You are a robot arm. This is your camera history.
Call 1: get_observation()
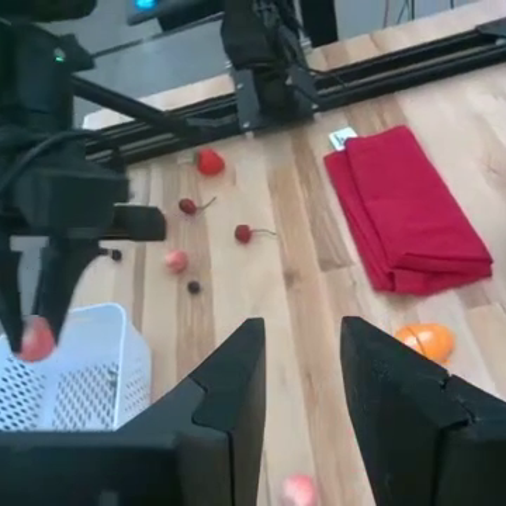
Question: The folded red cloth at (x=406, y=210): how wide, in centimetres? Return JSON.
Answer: {"answer_cm": 12.9}

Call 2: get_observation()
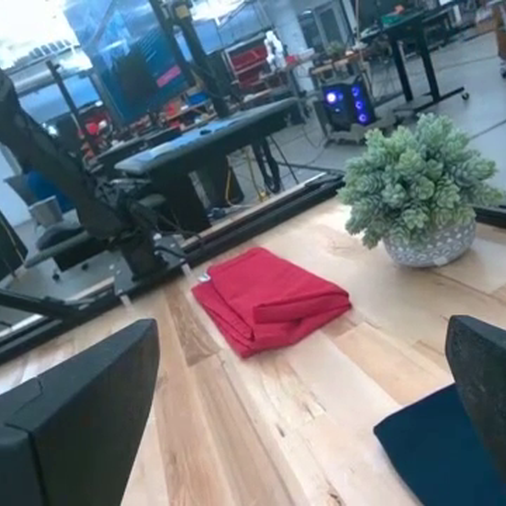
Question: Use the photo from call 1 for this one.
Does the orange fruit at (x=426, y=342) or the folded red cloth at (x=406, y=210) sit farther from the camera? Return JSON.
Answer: {"answer": "folded red cloth"}

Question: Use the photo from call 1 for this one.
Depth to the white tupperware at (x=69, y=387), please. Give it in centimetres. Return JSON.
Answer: {"answer_cm": 52.1}

